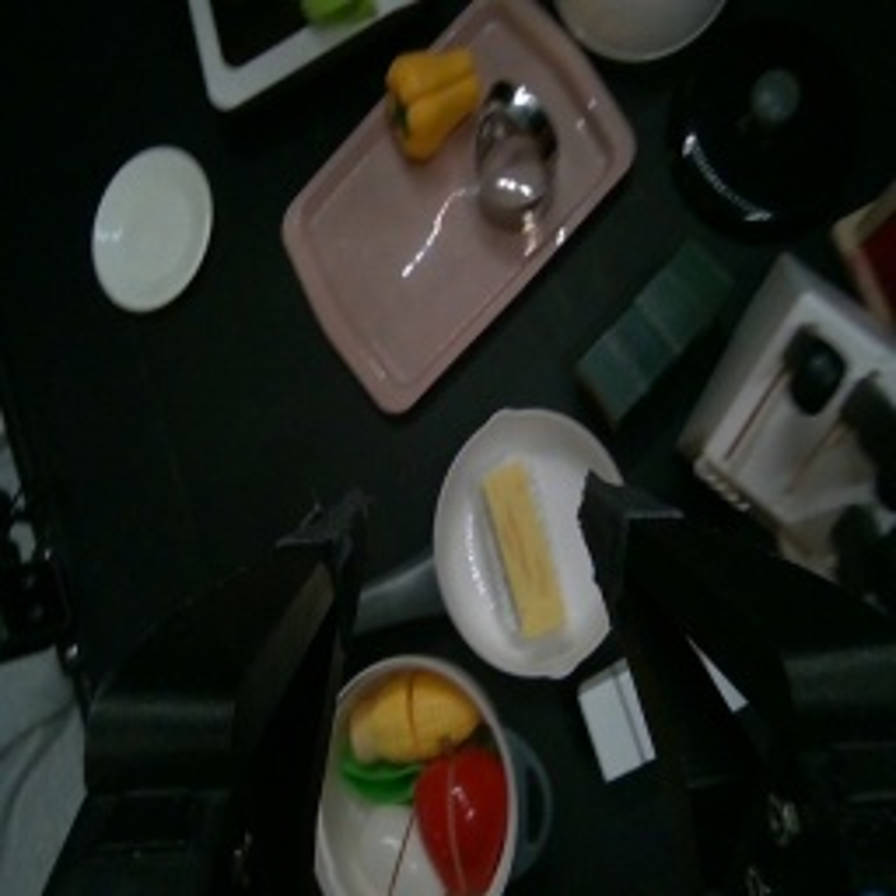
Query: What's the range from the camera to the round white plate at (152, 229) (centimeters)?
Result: 44 cm.
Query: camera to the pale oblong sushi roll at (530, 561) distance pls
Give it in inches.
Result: 13 in.
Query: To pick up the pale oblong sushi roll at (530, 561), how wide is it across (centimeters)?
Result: 3 cm.
